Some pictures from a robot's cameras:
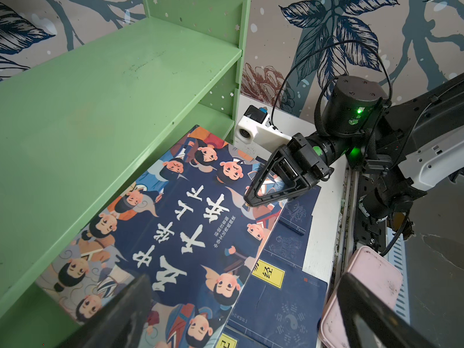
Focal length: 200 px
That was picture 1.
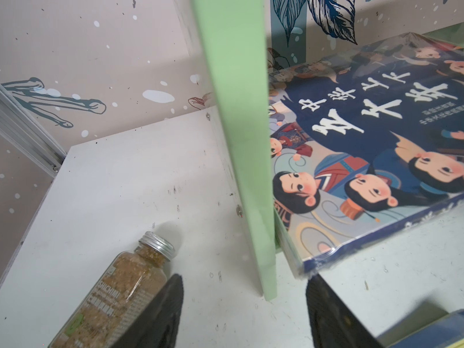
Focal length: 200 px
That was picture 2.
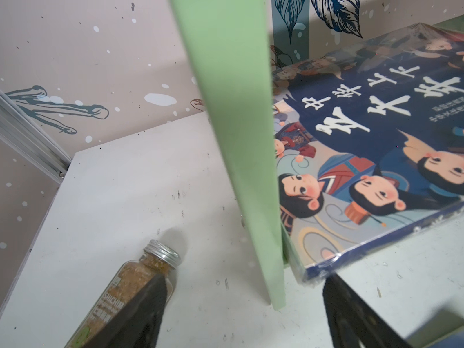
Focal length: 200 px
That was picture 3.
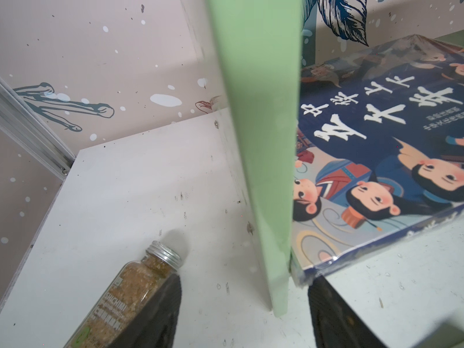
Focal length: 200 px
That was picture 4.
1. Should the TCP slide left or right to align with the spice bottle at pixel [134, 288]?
left
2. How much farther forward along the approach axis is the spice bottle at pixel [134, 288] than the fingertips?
2.4 inches
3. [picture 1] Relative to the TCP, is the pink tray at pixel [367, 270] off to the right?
yep
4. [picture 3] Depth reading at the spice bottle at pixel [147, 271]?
8.0 inches
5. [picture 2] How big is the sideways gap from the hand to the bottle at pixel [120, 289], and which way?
left by 4.5 inches
